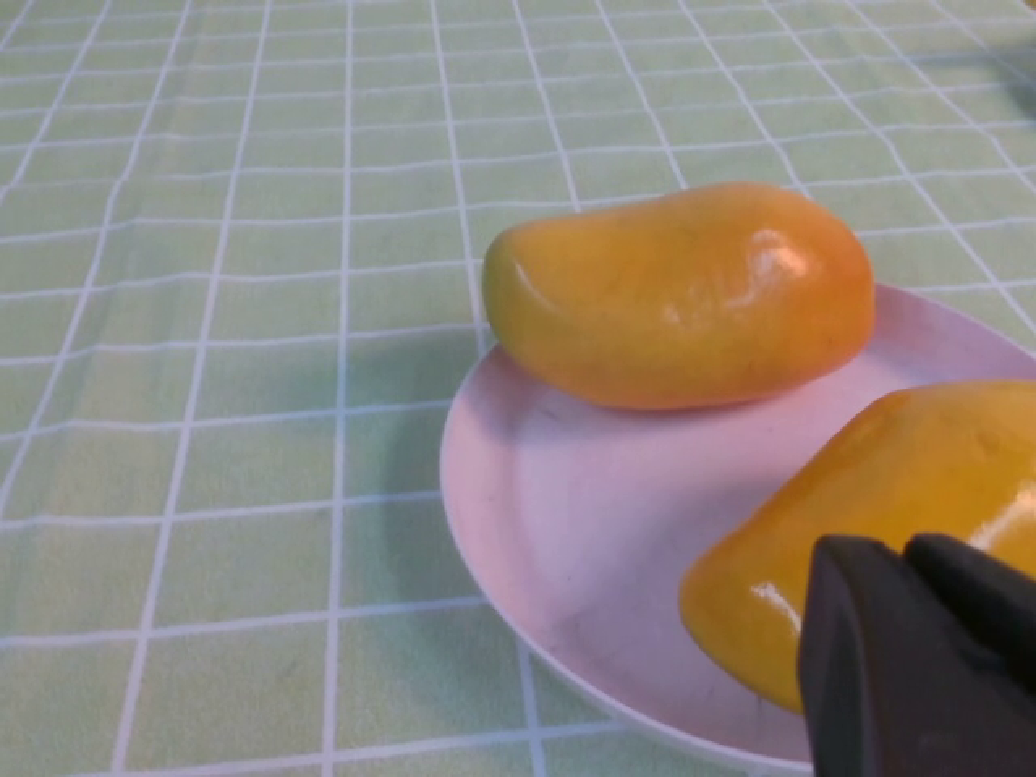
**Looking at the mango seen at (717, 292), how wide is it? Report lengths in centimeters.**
6.3 cm

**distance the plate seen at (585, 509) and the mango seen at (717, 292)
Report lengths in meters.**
0.071 m

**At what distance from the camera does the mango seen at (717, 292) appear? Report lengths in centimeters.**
26.5 cm

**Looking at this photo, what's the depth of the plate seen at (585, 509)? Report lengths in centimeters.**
27.9 cm

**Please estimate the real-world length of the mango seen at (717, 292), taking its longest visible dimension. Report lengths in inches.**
4.3 in

